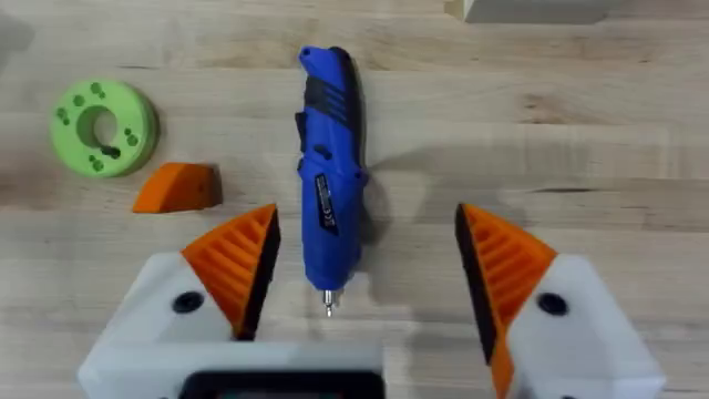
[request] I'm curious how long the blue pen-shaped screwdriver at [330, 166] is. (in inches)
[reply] Approximately 8.6 in.
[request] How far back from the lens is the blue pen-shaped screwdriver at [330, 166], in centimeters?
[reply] Approximately 32.7 cm.
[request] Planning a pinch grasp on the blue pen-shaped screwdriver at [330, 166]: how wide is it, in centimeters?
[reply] Approximately 5.5 cm.
